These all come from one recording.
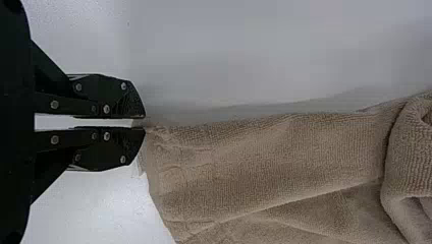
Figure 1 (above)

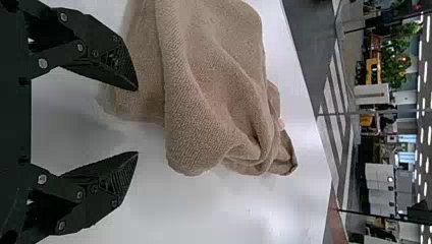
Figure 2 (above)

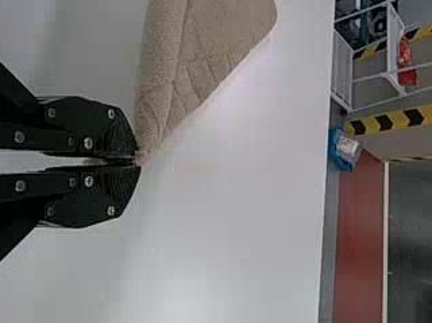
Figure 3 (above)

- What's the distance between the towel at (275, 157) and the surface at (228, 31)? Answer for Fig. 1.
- approx. 126 millimeters
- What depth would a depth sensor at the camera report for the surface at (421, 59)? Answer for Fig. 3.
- approx. 1888 millimeters
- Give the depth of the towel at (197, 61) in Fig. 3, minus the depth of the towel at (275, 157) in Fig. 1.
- 102 millimeters
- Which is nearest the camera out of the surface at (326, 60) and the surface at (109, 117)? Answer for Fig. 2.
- the surface at (109, 117)
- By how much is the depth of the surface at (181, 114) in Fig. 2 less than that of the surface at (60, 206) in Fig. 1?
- 41 millimeters
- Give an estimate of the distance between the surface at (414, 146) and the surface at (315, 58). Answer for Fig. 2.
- approx. 6278 millimeters
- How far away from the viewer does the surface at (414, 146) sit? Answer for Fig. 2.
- approx. 7333 millimeters
